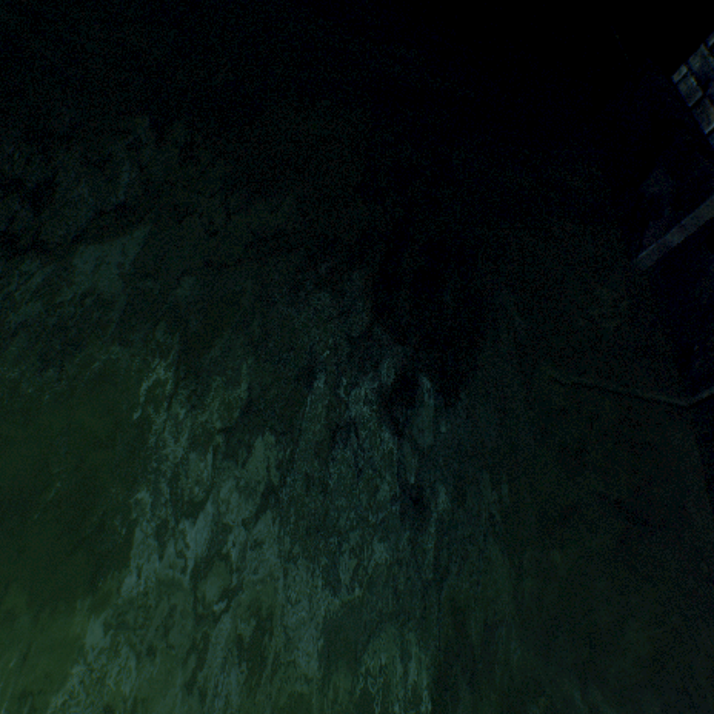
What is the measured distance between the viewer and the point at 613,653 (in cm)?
114

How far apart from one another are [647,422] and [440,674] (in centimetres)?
95

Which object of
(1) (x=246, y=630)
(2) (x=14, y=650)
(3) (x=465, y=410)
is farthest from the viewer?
(3) (x=465, y=410)

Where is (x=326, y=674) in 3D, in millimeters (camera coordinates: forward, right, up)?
(1054, -60, -642)

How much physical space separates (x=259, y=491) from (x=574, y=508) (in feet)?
2.65

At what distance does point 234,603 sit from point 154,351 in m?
0.61

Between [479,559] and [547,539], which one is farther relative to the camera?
[547,539]

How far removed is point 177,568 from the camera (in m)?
1.05

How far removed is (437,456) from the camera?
1.40 meters

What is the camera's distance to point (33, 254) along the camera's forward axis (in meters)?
1.26

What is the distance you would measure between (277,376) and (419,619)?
0.68m

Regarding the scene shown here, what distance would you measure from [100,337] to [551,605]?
4.05 ft

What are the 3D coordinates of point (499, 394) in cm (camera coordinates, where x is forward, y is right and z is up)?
(143, 41, -10)

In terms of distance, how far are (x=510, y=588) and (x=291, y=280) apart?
1010 millimetres

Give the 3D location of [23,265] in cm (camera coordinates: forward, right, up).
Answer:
(124, -84, 23)

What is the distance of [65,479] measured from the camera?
1.05 meters

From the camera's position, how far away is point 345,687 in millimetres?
1055

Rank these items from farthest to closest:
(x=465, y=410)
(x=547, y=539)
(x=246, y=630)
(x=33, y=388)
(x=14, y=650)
(x=465, y=410) > (x=547, y=539) > (x=33, y=388) > (x=246, y=630) > (x=14, y=650)

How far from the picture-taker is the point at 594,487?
136 centimetres

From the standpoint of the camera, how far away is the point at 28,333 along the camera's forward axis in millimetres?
1167

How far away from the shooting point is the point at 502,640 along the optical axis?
1.08 metres

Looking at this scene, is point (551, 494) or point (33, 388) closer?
point (33, 388)

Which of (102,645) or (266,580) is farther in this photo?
(266,580)
